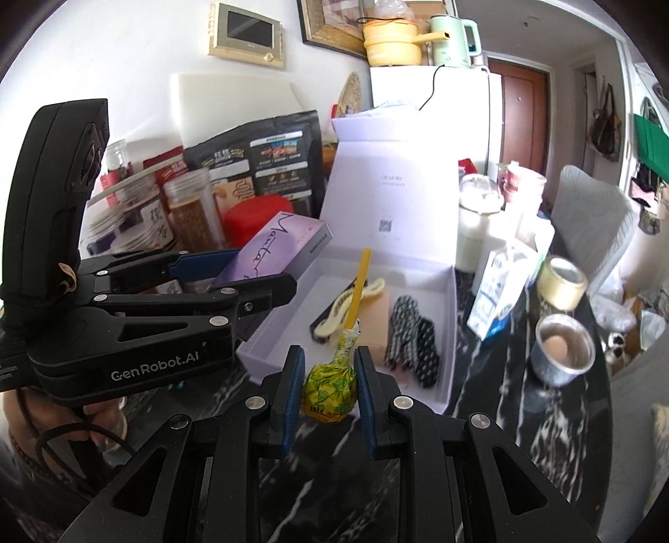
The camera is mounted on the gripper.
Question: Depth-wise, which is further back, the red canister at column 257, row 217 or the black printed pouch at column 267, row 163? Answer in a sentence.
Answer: Given the red canister at column 257, row 217 and the black printed pouch at column 267, row 163, the farther one from the lens is the black printed pouch.

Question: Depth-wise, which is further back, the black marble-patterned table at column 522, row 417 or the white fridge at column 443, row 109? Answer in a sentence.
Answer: Given the black marble-patterned table at column 522, row 417 and the white fridge at column 443, row 109, the farther one from the lens is the white fridge.

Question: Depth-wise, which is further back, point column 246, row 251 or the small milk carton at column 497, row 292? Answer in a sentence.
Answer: Given point column 246, row 251 and the small milk carton at column 497, row 292, the farther one from the lens is the small milk carton at column 497, row 292.

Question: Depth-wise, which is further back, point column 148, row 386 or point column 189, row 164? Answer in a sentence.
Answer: Given point column 148, row 386 and point column 189, row 164, the farther one from the lens is point column 189, row 164.

